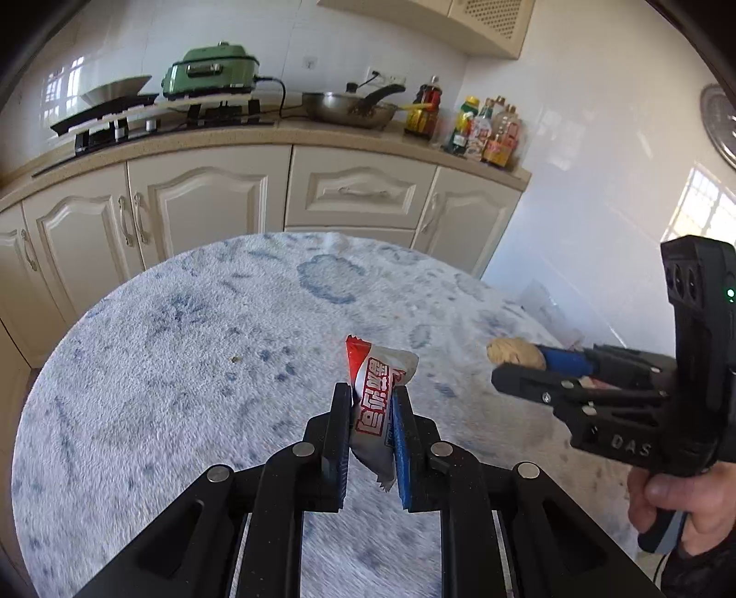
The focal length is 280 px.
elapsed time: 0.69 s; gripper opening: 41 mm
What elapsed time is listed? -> 0.69 s
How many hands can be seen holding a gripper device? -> One hand
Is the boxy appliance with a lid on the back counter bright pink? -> No, it is green.
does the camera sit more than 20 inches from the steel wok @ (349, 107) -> yep
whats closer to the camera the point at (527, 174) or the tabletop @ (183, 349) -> the tabletop @ (183, 349)
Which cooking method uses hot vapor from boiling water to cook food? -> Steaming
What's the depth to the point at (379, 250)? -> roughly 13.4 inches
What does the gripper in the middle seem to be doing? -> It seems to be picking up or moving a small wrapper above the table.
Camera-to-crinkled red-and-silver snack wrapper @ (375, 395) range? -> roughly 4.5 inches
